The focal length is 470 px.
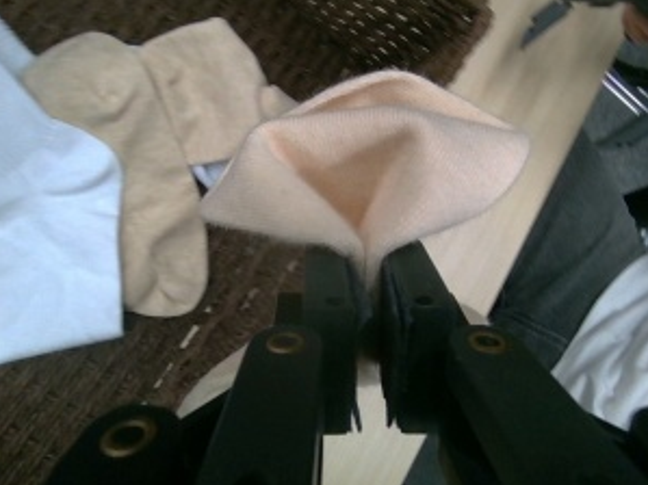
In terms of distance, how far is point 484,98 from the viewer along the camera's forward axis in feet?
1.251

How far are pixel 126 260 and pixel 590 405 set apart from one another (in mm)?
399

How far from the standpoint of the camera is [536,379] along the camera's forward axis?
0.063 metres

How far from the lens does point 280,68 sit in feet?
1.042

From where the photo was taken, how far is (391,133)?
97 millimetres

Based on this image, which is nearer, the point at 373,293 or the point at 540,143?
the point at 373,293

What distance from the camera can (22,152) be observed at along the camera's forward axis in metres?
0.247

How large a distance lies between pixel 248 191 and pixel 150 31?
0.243 meters

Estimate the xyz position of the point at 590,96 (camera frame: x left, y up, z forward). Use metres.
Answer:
(-0.238, 0.131, 0.421)

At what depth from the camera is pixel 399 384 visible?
0.270ft

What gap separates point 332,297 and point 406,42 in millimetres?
246

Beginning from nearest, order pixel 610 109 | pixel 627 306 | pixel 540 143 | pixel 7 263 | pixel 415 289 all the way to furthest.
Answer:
pixel 415 289 → pixel 7 263 → pixel 540 143 → pixel 627 306 → pixel 610 109

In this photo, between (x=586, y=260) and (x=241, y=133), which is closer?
(x=241, y=133)

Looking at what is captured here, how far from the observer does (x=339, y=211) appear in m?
0.107

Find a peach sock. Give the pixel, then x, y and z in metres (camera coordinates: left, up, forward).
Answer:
[376, 182], at (-0.011, 0.013, 0.104)

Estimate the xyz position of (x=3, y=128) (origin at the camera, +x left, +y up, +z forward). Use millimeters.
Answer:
(168, 59, 240)

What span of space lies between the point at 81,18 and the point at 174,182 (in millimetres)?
115

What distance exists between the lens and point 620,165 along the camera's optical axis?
4.308 ft
